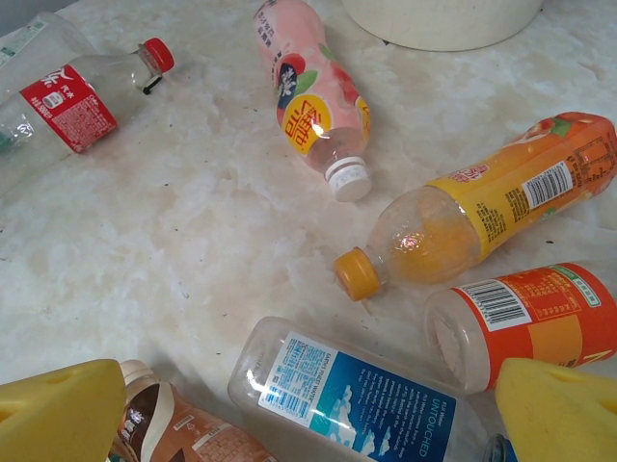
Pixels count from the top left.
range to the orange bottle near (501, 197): 9.0 in
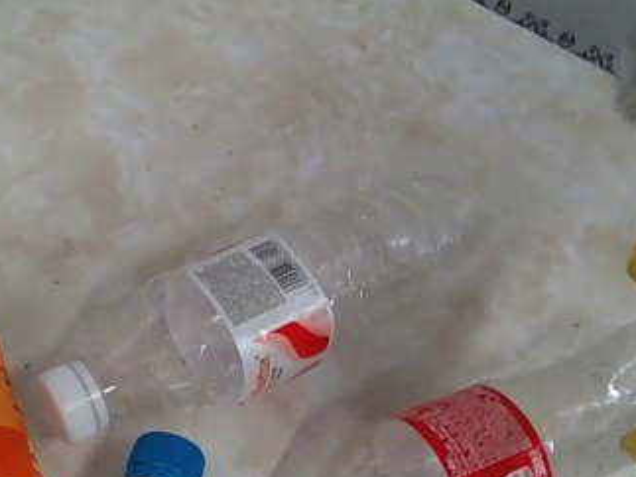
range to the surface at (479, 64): 22.5 in
